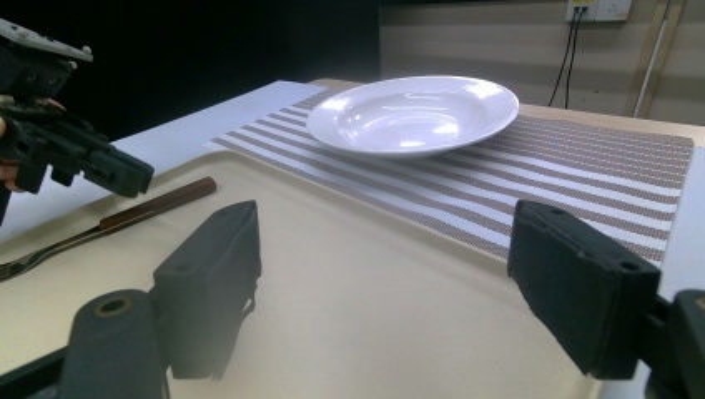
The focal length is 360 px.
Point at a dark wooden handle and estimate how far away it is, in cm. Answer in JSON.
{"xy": [202, 187], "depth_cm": 33.2}
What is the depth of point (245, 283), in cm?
8.3
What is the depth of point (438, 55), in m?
1.521
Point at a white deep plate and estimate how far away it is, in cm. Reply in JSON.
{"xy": [409, 117], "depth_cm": 42.1}
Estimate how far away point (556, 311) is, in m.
0.079
